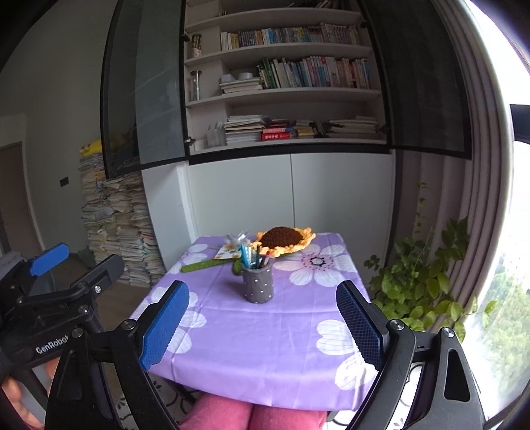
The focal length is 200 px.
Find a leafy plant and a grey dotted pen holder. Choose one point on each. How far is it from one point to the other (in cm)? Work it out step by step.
Leafy plant: pixel (411, 290), depth ≈ 57.6 cm
Grey dotted pen holder: pixel (258, 285), depth ≈ 44.3 cm
Gap in the image plane ≈ 55.9 cm
Depth gap = 57.6 - 44.3 = 13.3 cm
Total distance = sqrt(gap in the image plane^2 + depth gap^2) = sqrt(55.9^2 + 13.3^2) = 57.5 cm
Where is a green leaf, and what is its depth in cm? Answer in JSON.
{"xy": [416, 312], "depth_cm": 52.6}
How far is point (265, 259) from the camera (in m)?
0.452
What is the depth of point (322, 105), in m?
1.056
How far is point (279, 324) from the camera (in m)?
0.395
